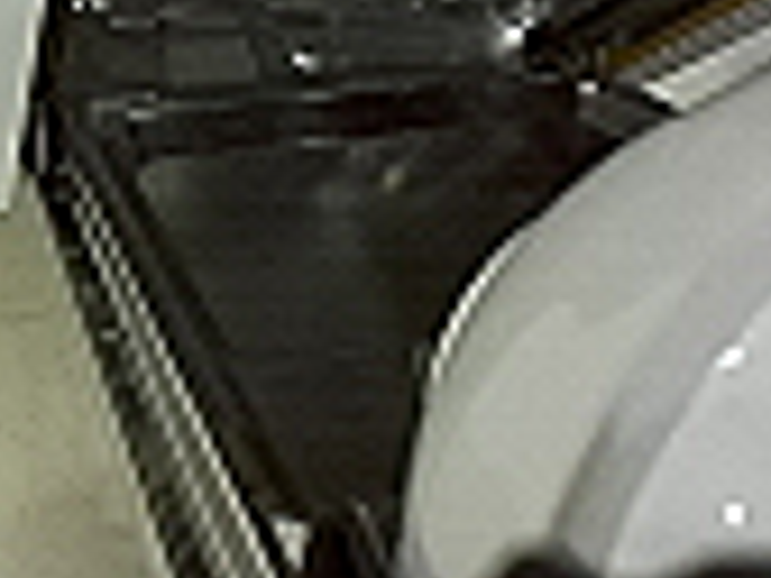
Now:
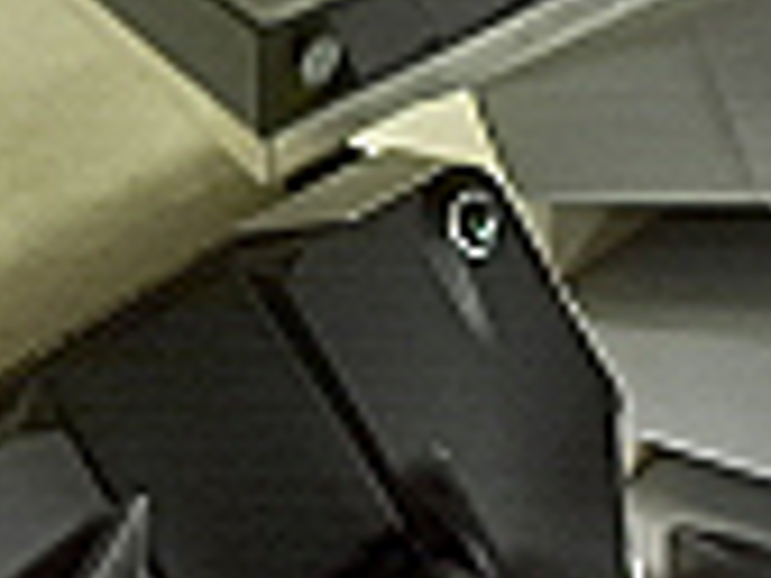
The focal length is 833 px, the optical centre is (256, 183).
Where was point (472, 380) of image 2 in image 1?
out of view
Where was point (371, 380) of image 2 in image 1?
out of view
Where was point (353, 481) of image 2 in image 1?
out of view
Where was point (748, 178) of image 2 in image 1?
out of view
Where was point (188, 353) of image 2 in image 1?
out of view
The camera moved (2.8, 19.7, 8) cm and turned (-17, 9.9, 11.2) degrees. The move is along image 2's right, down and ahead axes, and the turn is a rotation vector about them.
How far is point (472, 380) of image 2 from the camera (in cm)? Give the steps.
In image 1: out of view, so can't triangulate
Depth by eye ≈ 68.0 cm
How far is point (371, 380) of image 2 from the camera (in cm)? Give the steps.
In image 1: out of view, so can't triangulate
Depth by eye ≈ 64.4 cm
